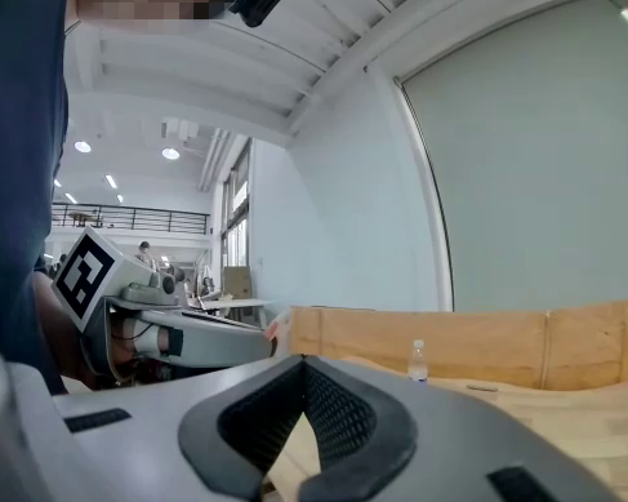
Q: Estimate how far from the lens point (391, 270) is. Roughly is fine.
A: It's roughly 104 centimeters from the lens.
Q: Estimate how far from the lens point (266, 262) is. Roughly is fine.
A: It's roughly 240 centimeters from the lens.
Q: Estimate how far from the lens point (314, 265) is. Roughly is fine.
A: It's roughly 161 centimeters from the lens.
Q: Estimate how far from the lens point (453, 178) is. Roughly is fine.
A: It's roughly 93 centimeters from the lens.
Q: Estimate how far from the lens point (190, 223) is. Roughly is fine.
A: It's roughly 688 centimeters from the lens.
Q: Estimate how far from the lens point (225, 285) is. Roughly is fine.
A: It's roughly 245 centimeters from the lens.
